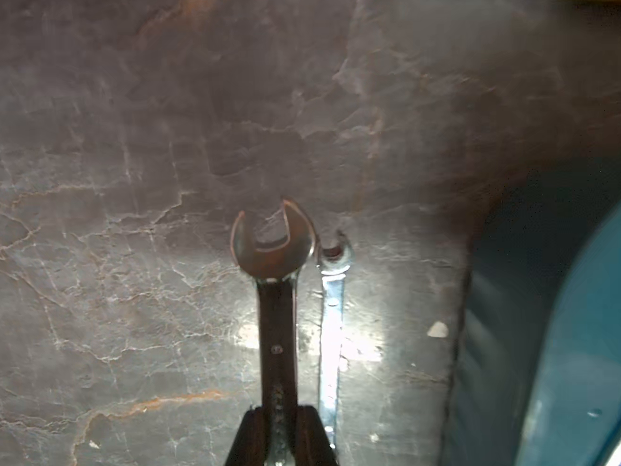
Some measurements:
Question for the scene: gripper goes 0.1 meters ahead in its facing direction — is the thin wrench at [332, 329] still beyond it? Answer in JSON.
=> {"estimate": false}
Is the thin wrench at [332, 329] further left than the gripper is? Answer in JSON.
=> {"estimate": false}
